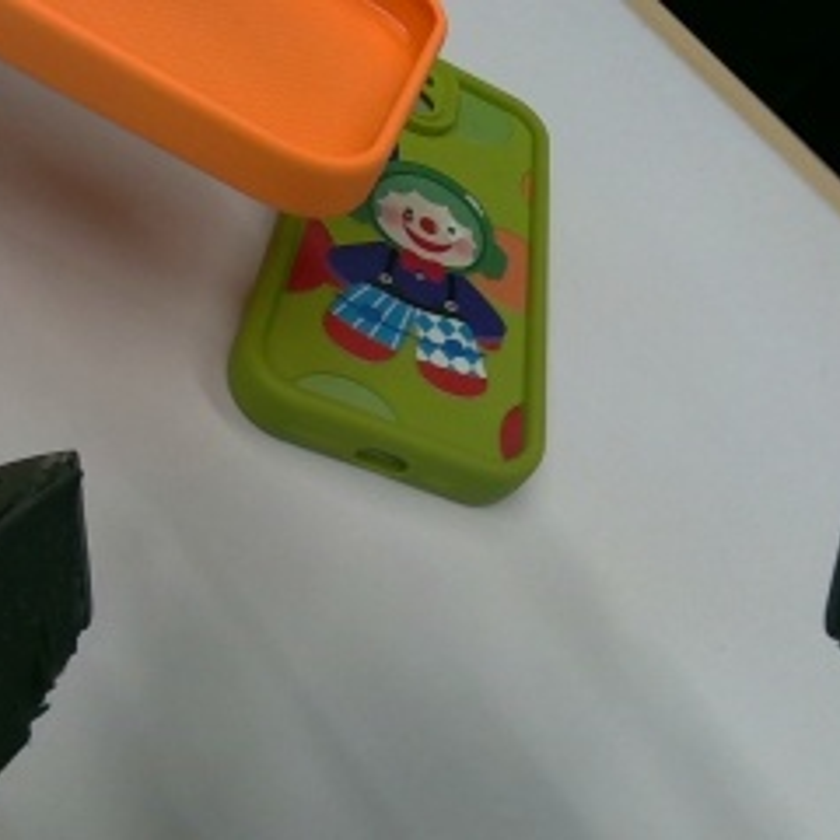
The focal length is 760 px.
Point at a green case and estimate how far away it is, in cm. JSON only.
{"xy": [390, 351], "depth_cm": 17.5}
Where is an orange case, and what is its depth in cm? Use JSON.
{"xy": [271, 85], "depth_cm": 13.3}
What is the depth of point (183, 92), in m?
0.105
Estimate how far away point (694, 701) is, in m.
0.173
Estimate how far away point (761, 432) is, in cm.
23.5
